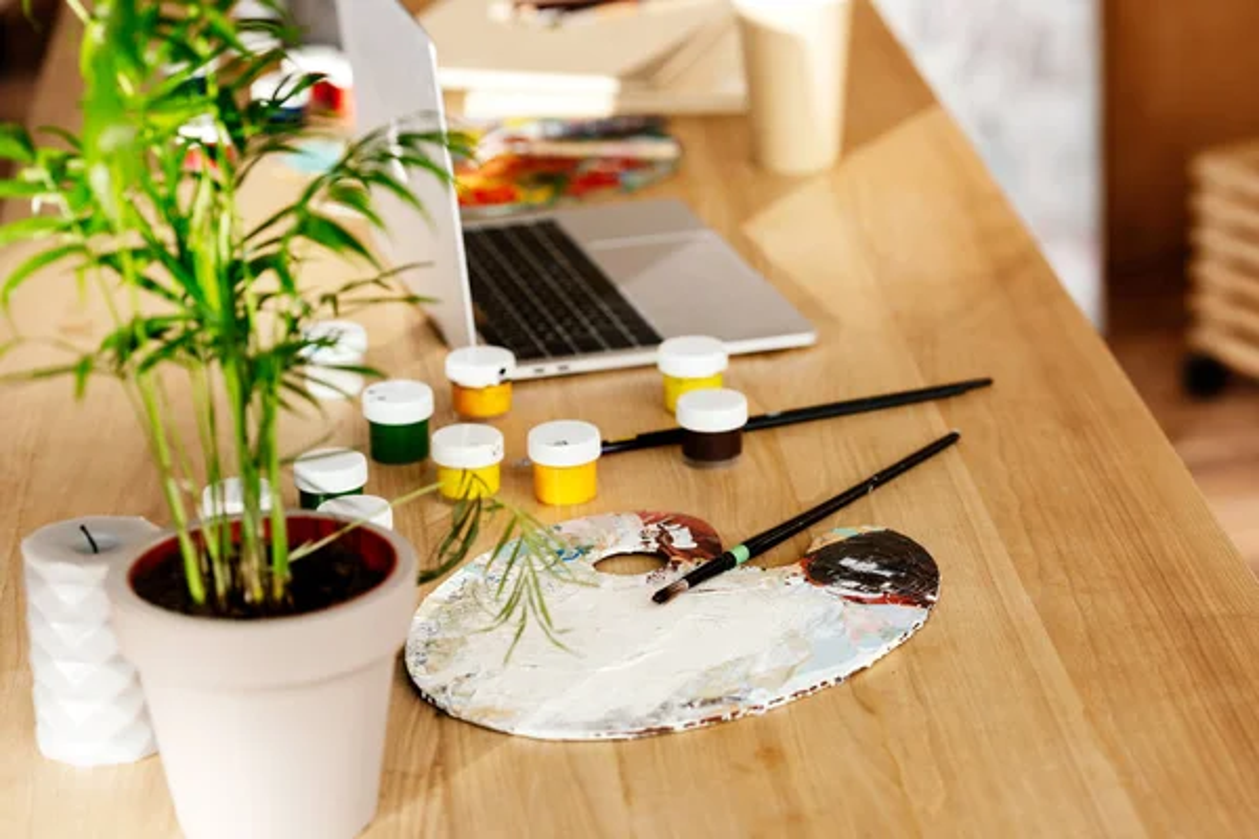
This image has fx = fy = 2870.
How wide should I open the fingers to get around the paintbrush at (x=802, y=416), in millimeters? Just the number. 7
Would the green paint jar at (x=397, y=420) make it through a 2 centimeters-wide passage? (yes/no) No.
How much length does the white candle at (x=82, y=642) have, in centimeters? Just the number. 11.4
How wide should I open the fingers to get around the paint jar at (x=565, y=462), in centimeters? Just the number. 3.5
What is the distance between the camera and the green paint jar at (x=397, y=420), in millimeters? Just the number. 1585
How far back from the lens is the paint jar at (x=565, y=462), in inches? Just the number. 60.6
